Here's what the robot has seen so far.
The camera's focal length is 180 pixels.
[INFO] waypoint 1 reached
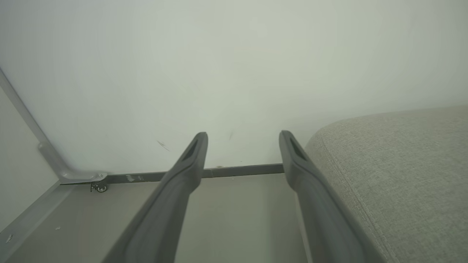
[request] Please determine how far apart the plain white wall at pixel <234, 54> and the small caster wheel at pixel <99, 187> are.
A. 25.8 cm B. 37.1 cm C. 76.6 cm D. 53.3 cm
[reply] C
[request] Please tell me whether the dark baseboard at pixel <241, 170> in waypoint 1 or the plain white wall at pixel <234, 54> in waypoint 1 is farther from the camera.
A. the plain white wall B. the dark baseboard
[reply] B
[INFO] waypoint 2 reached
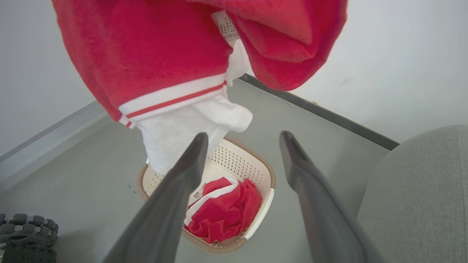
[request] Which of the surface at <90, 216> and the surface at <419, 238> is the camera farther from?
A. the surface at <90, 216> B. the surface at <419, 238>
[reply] A
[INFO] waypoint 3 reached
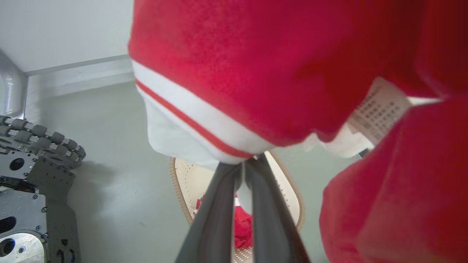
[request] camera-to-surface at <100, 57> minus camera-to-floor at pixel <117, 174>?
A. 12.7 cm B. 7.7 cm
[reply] A
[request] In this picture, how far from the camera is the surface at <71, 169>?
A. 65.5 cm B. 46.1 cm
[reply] B
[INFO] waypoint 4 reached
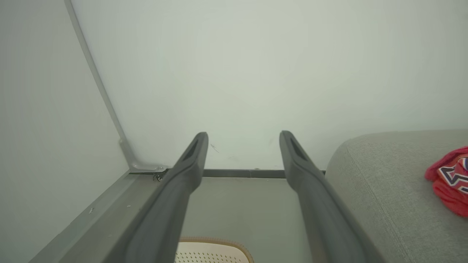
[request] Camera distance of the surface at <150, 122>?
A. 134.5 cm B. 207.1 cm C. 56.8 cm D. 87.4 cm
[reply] D
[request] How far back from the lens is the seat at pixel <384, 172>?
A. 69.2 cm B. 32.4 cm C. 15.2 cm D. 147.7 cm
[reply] B
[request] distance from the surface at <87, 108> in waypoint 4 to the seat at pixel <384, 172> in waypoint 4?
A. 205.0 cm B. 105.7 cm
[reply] B
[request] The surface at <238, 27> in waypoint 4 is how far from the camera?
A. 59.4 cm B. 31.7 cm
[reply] A
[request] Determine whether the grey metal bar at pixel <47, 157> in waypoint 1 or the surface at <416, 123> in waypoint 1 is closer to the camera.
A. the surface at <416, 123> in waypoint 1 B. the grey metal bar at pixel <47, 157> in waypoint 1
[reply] A
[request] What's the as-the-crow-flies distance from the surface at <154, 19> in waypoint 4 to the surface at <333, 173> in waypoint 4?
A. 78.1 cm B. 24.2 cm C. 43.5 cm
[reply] A
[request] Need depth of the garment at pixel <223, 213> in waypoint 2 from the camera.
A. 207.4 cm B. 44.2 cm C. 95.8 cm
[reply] B
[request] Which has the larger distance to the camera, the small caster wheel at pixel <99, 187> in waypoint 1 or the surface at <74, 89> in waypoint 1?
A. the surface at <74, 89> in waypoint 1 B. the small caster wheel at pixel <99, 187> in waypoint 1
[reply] B
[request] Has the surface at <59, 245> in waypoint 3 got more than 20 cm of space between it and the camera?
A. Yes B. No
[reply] A
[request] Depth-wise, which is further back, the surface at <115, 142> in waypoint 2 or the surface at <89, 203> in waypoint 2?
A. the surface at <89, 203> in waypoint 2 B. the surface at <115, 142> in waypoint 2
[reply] B
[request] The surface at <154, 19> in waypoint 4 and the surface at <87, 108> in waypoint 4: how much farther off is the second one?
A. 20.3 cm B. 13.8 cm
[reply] B
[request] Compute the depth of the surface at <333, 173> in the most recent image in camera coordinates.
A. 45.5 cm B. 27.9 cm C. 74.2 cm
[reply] A
